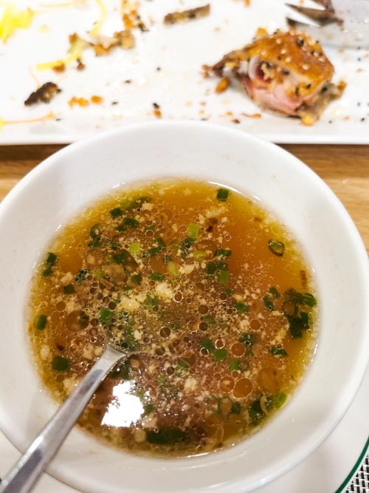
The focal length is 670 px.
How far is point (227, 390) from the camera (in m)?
0.210
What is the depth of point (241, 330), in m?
0.219
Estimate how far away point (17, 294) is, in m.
0.210
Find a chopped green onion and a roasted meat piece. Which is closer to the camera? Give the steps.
Chopped green onion: pixel (166, 436), depth ≈ 20.1 cm
Roasted meat piece: pixel (283, 74), depth ≈ 31.3 cm
Comparison: 20.1 < 31.3
Answer: chopped green onion
